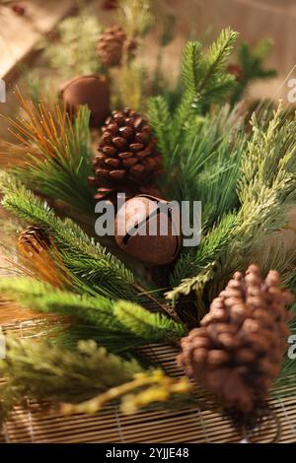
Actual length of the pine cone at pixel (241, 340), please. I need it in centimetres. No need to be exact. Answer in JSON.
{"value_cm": 7}
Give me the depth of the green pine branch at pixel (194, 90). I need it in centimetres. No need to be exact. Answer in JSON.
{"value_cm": 56}
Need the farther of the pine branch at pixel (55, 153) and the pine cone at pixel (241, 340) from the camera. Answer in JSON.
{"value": "pine branch"}
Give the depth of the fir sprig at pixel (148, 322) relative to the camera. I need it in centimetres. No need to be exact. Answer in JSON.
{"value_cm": 45}
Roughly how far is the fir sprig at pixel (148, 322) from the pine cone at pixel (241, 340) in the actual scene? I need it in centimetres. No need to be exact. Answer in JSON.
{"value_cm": 5}
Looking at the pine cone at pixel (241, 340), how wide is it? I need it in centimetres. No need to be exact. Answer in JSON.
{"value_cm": 4}
